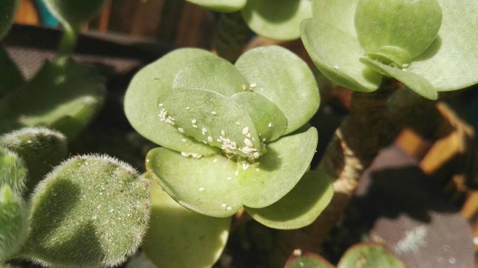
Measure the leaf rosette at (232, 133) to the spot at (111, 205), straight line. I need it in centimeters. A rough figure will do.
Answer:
Close to 3 centimetres.
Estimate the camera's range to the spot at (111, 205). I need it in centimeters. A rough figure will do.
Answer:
Around 16 centimetres.
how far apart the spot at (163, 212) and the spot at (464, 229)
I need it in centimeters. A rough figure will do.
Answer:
The distance is about 11 centimetres.
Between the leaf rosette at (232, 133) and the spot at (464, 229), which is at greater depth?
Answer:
Farther: the spot at (464, 229)
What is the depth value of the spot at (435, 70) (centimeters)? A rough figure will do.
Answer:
17 centimetres, roughly.
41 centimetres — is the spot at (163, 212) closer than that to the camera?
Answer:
yep
